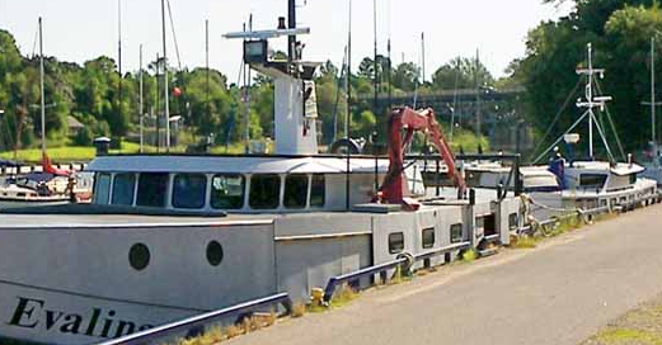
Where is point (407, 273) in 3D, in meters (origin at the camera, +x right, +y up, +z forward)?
(1.30, -1.72, 20.39)

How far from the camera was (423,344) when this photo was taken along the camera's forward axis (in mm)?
13929

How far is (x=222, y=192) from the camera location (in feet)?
67.8

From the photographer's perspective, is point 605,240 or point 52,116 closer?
point 605,240

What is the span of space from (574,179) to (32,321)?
97.6ft

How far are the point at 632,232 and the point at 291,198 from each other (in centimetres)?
1148

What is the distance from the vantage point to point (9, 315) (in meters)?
16.3

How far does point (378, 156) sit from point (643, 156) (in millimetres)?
48915

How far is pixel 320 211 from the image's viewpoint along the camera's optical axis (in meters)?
21.4

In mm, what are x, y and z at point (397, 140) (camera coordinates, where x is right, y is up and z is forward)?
(1246, 611, 22629)

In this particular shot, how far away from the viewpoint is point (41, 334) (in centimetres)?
1650

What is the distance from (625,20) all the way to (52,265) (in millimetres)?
67702

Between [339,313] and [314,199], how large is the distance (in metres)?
5.24

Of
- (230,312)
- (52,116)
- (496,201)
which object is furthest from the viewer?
(52,116)

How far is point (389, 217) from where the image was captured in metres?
20.9

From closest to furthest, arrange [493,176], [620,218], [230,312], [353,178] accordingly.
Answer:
[230,312]
[353,178]
[620,218]
[493,176]

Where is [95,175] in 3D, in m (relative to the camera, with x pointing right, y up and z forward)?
(-4.28, -0.06, 21.93)

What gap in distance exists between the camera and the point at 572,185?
141 ft

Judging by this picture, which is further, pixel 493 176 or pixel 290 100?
pixel 493 176

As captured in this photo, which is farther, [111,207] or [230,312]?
[111,207]

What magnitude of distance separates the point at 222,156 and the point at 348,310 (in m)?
5.08

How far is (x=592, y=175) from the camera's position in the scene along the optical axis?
142 feet

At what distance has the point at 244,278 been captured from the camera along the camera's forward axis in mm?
17839
